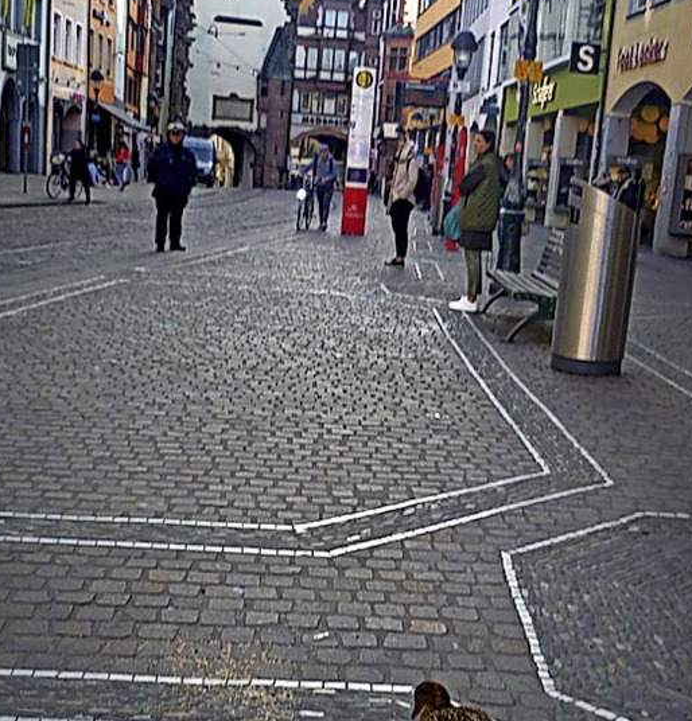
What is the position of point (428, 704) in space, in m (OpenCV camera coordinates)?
(0.22, 0.93, 3.18)

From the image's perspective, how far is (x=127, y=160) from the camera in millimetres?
47876

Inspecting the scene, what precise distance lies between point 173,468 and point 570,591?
2.28 metres

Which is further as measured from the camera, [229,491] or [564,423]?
[564,423]

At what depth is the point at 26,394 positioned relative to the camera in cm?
752

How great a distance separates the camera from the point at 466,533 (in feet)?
17.5

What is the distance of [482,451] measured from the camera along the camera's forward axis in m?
6.84

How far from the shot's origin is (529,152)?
40.7 meters

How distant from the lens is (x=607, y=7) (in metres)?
30.0

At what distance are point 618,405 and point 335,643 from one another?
4.81m

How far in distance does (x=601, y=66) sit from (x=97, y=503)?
2668 centimetres

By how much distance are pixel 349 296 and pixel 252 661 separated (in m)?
10.2

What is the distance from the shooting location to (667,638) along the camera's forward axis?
168 inches

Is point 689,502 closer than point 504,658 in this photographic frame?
No

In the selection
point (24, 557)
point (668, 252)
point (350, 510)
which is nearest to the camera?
point (24, 557)

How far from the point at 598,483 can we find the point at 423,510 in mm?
1203

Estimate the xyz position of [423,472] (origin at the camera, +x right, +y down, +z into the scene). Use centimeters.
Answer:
(41, 60, 629)

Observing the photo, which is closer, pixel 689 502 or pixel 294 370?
pixel 689 502

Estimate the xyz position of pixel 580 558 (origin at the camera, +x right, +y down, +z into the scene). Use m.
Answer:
(1.02, 0.86, 5.11)

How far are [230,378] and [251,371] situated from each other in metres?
0.34

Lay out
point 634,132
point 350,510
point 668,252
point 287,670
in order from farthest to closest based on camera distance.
1. point 634,132
2. point 668,252
3. point 350,510
4. point 287,670

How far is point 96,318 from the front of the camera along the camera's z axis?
1075 cm

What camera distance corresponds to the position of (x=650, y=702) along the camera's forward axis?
12.3 feet
